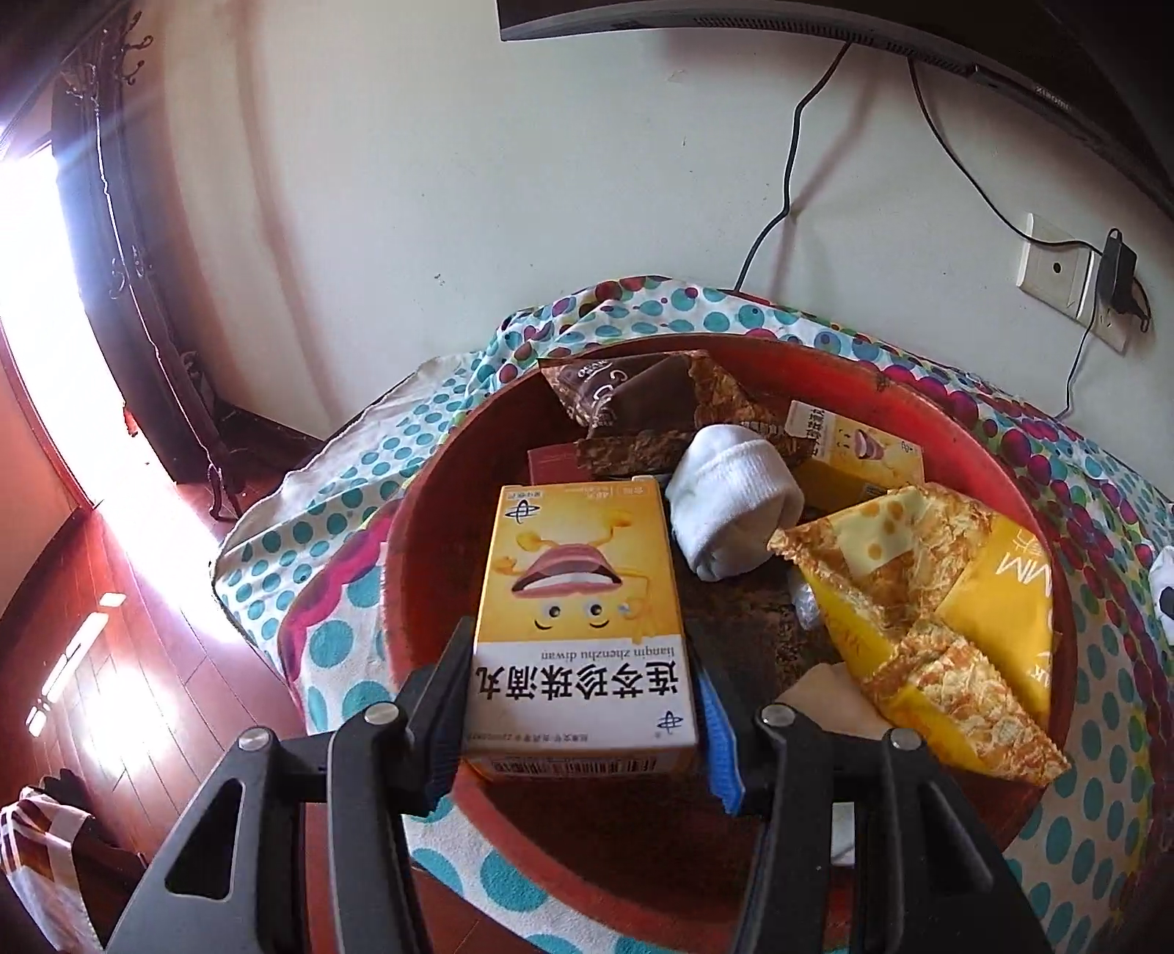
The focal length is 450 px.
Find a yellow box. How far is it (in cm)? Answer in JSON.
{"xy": [580, 664], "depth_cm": 9.7}
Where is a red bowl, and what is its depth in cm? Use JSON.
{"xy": [650, 859], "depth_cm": 11.1}
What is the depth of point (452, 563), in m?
0.195
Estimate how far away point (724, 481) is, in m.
0.156
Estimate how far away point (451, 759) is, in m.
0.077
